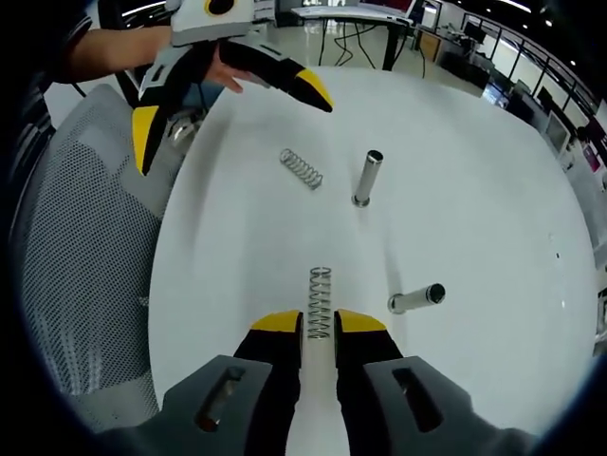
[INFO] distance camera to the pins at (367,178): 14.4 centimeters
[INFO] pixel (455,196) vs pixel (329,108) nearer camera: pixel (329,108)
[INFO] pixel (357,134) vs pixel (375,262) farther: pixel (357,134)
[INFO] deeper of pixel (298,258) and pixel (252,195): pixel (252,195)
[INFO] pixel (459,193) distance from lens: 18.4 centimeters
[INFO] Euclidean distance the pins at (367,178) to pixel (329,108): 7.4 centimeters
